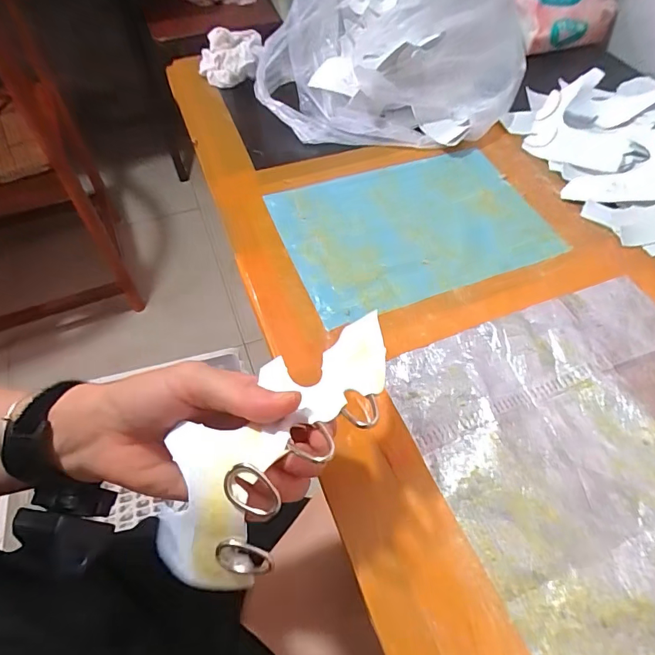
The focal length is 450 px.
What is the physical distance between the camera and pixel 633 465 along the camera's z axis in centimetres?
29.5

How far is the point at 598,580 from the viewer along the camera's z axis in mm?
257

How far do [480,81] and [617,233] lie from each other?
256 millimetres

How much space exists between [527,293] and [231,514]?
298mm

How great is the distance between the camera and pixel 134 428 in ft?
0.761

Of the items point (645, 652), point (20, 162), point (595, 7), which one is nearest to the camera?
point (645, 652)

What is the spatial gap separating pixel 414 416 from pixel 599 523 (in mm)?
127

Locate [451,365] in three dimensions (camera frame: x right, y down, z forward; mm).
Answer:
(94, 29, 339)

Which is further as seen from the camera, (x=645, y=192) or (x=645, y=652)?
(x=645, y=192)

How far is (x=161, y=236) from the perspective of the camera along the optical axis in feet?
5.059

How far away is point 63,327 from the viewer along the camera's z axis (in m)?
1.274

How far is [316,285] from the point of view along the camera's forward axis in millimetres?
387

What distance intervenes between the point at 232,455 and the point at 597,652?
22.1 cm

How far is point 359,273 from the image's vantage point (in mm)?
391

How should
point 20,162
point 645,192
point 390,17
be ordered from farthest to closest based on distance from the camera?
point 20,162, point 390,17, point 645,192

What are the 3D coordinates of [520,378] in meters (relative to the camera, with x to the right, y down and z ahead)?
(0.143, 0.038, 0.333)

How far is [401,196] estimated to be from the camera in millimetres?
458

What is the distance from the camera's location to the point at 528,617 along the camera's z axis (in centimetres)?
24.8

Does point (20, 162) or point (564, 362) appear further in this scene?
point (20, 162)

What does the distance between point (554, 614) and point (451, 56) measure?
564mm

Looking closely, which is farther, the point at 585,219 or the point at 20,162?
the point at 20,162

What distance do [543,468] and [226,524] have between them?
20.6 centimetres

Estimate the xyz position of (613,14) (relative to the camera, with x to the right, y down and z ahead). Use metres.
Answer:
(0.414, -0.454, 0.650)
